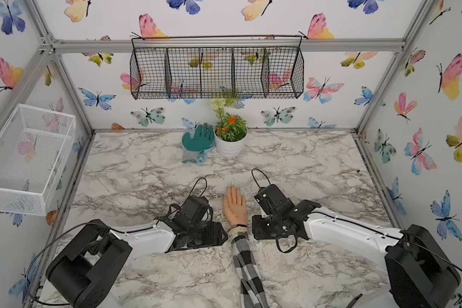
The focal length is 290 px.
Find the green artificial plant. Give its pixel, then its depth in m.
(231, 128), 1.001 m
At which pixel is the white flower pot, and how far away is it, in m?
(227, 149), 1.098 m
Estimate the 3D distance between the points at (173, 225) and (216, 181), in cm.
40.4
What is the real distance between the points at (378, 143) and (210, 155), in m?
0.682
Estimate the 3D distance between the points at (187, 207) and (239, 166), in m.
0.432
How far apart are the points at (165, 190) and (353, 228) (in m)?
0.671
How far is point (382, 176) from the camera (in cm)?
113.6
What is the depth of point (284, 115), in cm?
121.8
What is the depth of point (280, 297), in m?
0.819
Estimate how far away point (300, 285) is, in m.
0.837
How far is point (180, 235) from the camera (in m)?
0.668
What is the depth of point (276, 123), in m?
1.248
